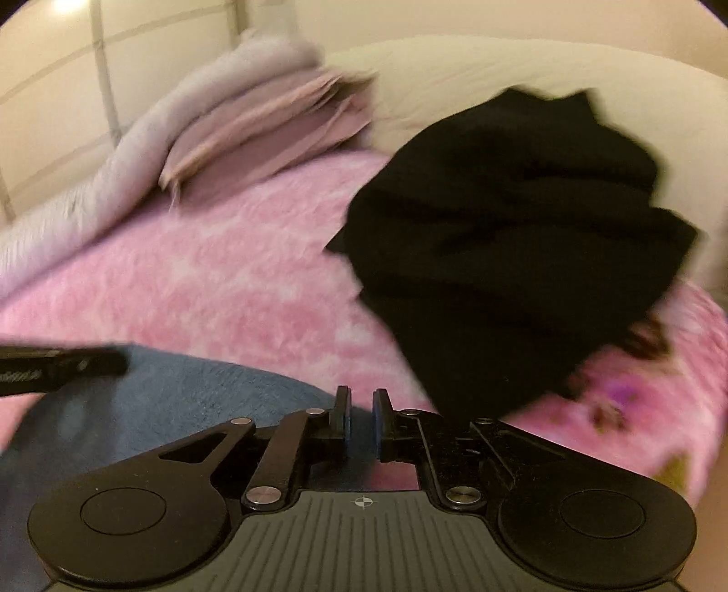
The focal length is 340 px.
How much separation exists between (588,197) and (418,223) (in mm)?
115

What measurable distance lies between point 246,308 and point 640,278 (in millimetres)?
315

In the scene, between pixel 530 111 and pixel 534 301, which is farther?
pixel 530 111

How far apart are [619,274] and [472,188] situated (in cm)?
10.9

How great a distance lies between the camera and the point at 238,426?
0.09 m

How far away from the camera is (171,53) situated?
1.29 m

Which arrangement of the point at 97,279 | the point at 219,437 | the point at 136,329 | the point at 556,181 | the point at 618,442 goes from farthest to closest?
the point at 97,279 > the point at 136,329 > the point at 556,181 > the point at 618,442 > the point at 219,437

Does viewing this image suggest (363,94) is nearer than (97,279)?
No

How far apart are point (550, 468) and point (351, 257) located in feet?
0.61

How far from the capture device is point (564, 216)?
0.571 ft

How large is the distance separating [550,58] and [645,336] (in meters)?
0.38

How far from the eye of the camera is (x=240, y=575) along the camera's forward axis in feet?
0.12

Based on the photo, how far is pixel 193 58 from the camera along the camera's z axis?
1.38m

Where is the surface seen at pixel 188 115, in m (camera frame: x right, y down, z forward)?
(-0.349, -0.397, 0.522)

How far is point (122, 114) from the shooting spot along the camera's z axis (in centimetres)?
131.2

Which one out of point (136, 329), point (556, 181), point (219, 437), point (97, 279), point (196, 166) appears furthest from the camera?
point (196, 166)

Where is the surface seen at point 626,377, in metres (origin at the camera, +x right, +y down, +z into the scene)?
(0.167, 0.039, 0.167)

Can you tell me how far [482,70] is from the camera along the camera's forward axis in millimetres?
382

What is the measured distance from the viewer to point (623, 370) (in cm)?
17.1

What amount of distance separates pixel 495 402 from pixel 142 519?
0.16 m

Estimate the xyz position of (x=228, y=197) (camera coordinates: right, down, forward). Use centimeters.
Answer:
(-25.8, -22.4, 57.9)

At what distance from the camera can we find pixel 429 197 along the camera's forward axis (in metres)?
0.21

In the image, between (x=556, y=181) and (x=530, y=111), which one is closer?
(x=556, y=181)
